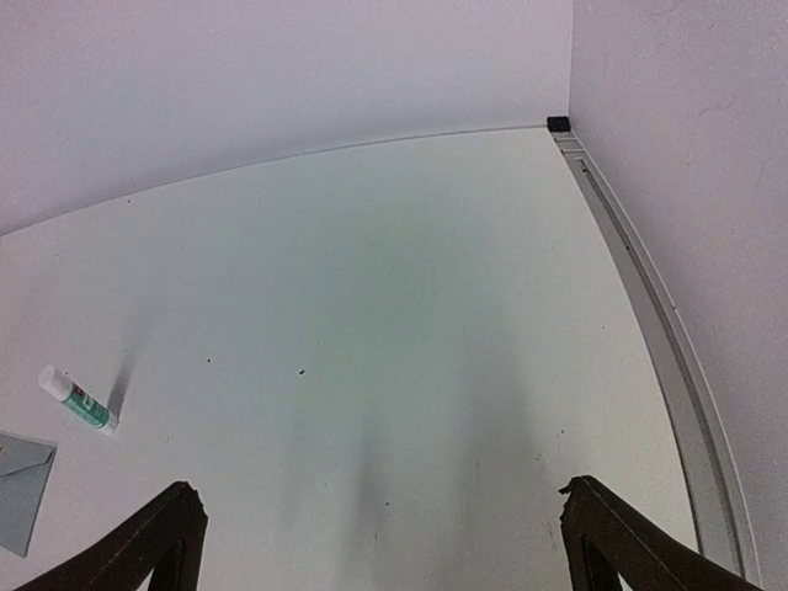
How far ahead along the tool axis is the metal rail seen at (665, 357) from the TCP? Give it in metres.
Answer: That'd be 0.160 metres.
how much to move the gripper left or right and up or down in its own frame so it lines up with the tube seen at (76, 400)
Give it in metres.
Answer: The alignment correction needed for the tube seen at (76, 400) in the gripper's frame is 0.237 metres to the left and 0.101 metres down.
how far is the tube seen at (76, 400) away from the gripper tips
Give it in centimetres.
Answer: Close to 29.3 centimetres.
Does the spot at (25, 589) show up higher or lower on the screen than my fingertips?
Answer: In the image, the spot at (25, 589) appears lower than the fingertips.
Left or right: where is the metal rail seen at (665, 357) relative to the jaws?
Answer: My answer: right.
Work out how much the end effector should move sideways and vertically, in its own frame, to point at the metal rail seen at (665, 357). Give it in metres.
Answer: Move the gripper 0.215 metres to the right and 0.074 metres down.
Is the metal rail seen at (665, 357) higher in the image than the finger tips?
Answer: Yes.
